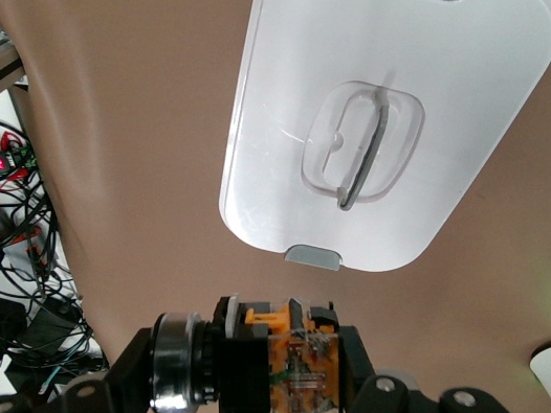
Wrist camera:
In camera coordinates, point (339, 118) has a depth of 358mm.
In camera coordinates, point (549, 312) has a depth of 747mm.
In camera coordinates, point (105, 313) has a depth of 871mm.
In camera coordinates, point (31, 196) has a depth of 672mm.
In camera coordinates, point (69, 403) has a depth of 107mm.
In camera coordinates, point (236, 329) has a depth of 138mm.
